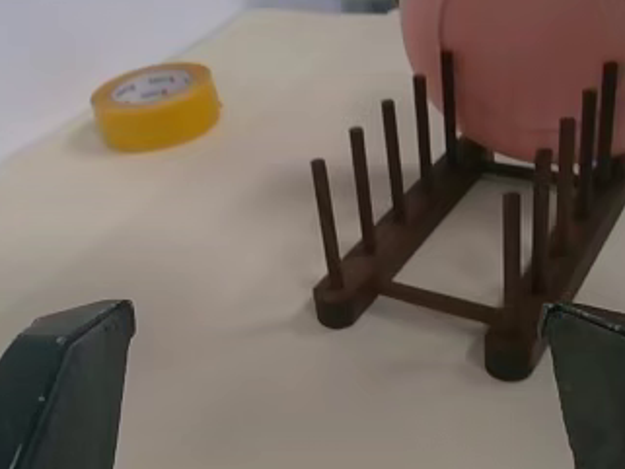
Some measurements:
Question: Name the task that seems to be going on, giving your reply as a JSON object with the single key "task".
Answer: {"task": "possibly handling a pink object at a dish rack"}

Question: Guess how far the rack near (474,228) is from the lens. Write numbers in words.
Answer: forty-six centimetres

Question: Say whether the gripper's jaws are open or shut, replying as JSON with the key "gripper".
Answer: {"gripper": "open"}

Question: How far into the scene is the yellow tape roll near (154,108), counting from the camera? Write numbers in words.
Answer: sixty-one centimetres

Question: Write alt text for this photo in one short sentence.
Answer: A dark brown pegged rack and a roll of yellow tape sit on a pale tabletop, with a large pink object behind the rack.

